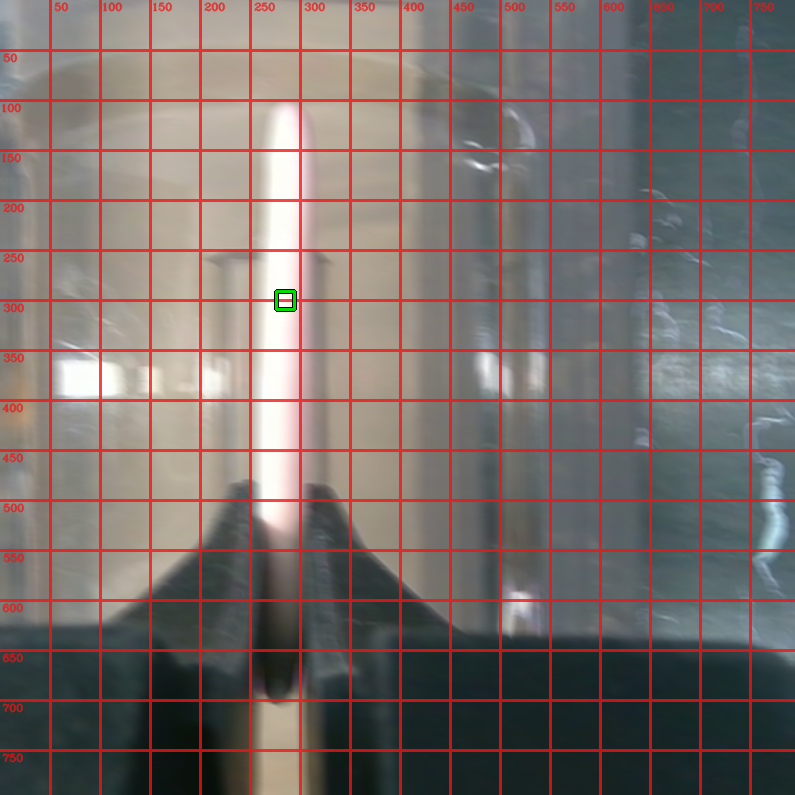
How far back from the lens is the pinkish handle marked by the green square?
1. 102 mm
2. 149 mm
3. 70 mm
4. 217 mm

1

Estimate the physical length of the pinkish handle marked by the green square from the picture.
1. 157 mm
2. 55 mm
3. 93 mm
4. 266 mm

3

